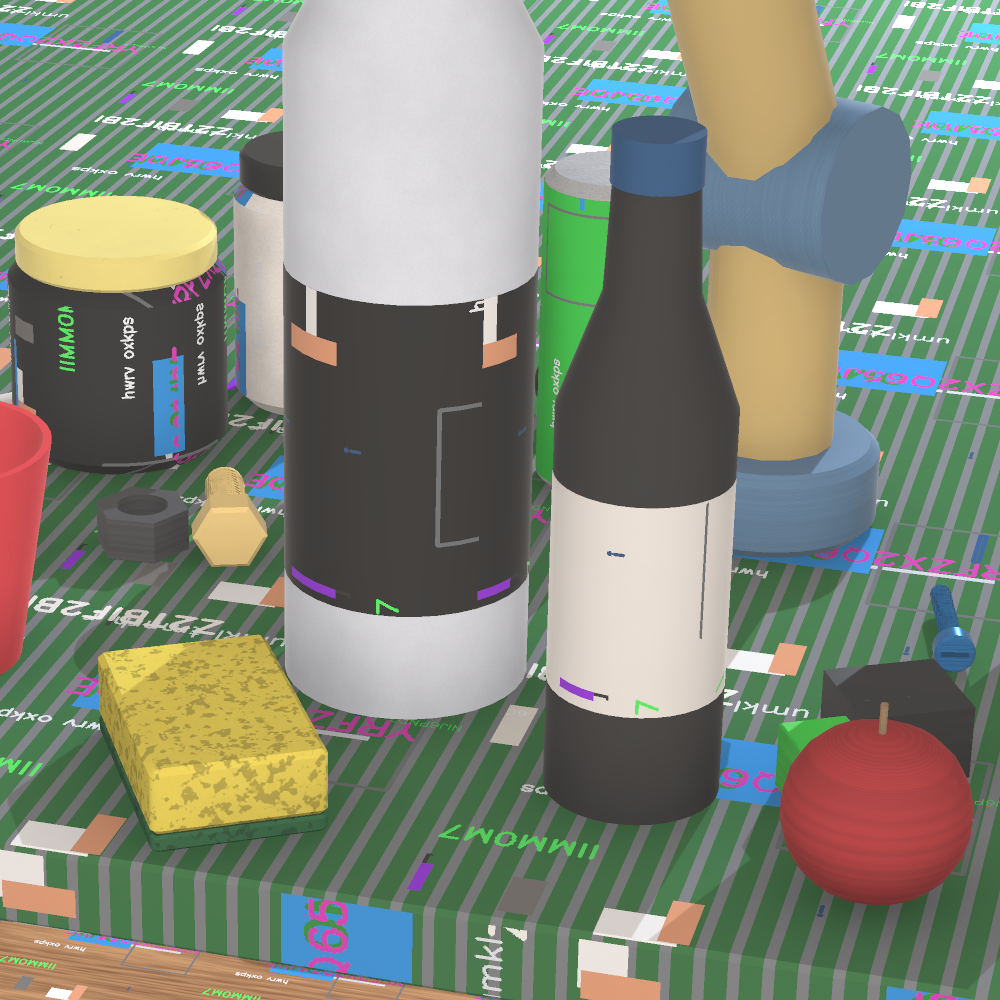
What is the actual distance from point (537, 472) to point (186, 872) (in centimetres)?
34.2

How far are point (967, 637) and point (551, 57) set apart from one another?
81.0cm

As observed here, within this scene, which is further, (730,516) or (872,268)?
(872,268)

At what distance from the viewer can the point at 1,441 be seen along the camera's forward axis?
3.932 ft

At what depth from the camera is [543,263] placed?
1.314m

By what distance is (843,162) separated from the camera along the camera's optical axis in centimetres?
122.8

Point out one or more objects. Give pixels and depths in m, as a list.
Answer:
- nut [142,524]: 1.265 m

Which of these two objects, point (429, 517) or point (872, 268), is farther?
point (872, 268)

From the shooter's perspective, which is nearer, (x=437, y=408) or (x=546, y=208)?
(x=437, y=408)

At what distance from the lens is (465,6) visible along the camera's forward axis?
1.070m

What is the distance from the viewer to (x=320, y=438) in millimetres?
1126

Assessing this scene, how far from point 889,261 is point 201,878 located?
0.671m

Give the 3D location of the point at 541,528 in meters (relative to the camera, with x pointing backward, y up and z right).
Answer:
(-1.310, -0.011, 0.017)

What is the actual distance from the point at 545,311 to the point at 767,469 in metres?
0.113

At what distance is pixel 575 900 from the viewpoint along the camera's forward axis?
1045 millimetres

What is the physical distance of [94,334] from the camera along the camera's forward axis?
1.319 metres

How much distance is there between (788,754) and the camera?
1.102m

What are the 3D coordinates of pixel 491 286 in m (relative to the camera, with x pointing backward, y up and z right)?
(-1.102, 0.072, -0.003)
